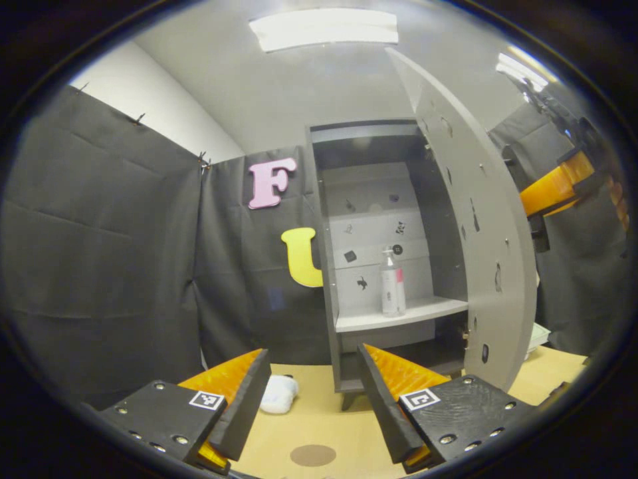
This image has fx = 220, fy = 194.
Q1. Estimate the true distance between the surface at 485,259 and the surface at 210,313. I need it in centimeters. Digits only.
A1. 119.0

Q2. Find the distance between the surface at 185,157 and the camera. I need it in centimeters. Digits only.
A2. 117.2

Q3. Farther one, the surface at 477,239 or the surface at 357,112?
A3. surface at 357,112

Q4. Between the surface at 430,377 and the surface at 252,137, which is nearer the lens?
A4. surface at 430,377

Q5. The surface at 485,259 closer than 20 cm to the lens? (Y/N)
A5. N

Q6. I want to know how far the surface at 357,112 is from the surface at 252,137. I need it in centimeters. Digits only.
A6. 157.2

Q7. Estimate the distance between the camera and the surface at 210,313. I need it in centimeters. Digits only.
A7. 96.5

